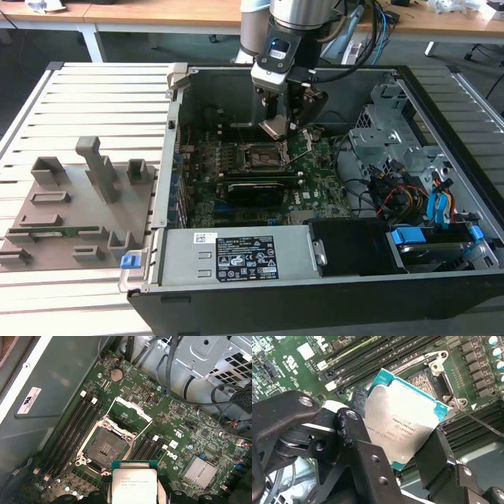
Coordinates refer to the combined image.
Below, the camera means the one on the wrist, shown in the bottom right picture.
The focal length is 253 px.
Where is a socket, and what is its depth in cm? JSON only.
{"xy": [427, 384], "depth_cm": 25.9}
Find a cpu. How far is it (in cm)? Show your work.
Pixel: (404, 427)
Opposite edges: (365, 403), (425, 440)
Size in the image = √((425 - 365)² + (440 - 403)²) = 70 px
True size ≈ 4.1 cm
Distance from the camera = focal length · true size / size in the image = 253 · 4.1 / 70 = 14.8 cm
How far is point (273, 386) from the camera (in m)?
0.262
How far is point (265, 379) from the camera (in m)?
0.259
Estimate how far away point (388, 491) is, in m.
0.075
